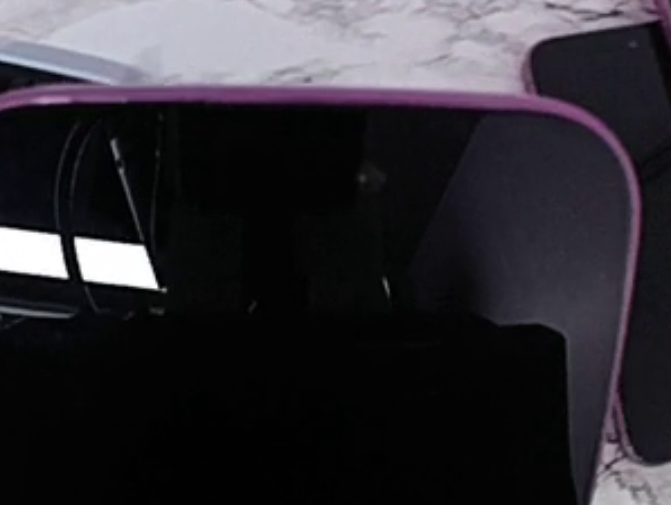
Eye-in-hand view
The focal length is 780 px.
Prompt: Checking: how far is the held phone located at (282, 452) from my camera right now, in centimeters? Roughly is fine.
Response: 9

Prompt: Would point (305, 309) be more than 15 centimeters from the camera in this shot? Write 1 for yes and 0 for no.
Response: 0

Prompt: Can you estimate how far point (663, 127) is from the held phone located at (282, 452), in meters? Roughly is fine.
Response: 0.21

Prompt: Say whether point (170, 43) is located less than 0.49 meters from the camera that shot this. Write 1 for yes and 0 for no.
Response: 1

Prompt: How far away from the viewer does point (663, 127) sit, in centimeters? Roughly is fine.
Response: 25

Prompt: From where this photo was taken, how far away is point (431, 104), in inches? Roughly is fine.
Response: 3

